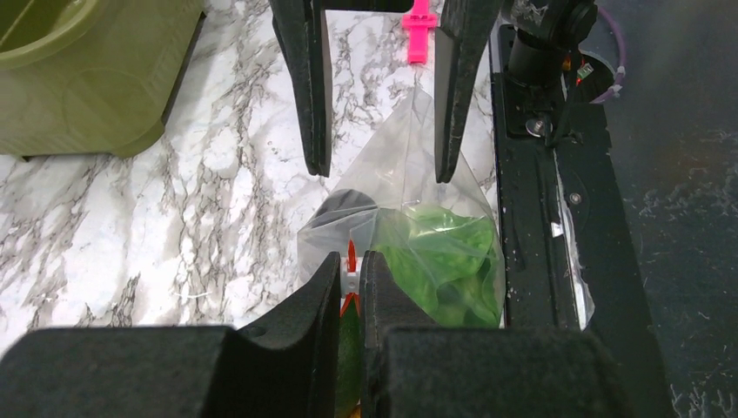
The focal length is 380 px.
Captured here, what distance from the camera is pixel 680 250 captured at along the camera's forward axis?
0.360m

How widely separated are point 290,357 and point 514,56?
1.611 ft

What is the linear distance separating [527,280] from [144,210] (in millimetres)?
429

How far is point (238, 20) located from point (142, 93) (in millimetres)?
239

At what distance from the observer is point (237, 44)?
57.1 centimetres

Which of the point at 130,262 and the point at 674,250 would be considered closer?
the point at 674,250

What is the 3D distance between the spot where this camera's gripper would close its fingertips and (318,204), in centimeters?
28.0

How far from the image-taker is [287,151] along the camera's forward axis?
462 millimetres

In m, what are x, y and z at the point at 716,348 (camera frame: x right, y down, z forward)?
(0.292, 0.114, 0.317)

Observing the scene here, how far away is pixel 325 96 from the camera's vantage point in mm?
136

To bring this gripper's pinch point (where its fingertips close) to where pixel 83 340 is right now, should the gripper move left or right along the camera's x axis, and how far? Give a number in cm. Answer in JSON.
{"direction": "left", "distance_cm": 1.8}

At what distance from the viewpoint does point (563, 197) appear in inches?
15.61

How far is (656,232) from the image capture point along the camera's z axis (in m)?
0.371

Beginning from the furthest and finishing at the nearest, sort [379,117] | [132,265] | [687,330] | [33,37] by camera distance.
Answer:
[33,37] → [379,117] → [132,265] → [687,330]

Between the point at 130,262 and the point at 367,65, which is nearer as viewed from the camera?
the point at 130,262

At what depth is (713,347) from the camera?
31.7cm

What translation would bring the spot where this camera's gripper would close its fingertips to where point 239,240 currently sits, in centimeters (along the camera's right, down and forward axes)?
(-13.7, 1.1, 25.9)

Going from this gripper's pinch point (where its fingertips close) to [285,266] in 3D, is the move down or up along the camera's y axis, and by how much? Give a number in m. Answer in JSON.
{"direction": "down", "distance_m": 0.036}

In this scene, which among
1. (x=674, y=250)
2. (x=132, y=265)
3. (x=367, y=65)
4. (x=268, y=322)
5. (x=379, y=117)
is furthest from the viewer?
(x=367, y=65)

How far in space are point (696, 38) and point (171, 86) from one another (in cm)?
69.7

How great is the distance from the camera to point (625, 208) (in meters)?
0.385

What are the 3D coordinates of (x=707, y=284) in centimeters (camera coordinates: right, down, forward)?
(30.7, 6.5, 34.2)

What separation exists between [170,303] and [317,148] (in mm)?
327

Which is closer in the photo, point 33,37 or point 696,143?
point 696,143

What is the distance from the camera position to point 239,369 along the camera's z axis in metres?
0.033

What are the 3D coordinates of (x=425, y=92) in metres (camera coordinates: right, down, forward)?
(0.068, -0.157, 0.488)

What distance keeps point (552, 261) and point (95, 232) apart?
0.499 metres
